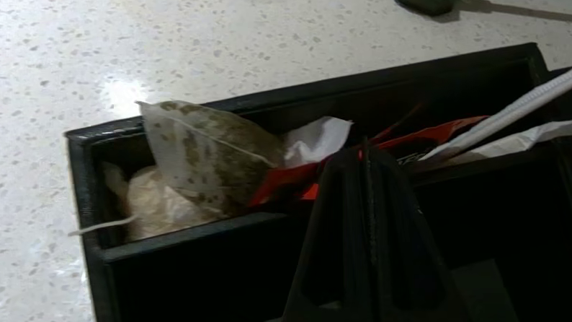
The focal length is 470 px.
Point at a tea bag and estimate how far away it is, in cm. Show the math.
Location: (217, 151)
Edges: (189, 200), (217, 110)
Size in the image = sqrt((217 - 189)^2 + (200 - 110)^2) = 94 px
Actual size: about 2.9 cm
Distance = focal length * actual size / size in the image = 470 * 2.9 / 94 = 14.5 cm
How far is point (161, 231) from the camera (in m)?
0.145
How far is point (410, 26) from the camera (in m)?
0.287
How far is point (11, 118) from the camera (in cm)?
24.5
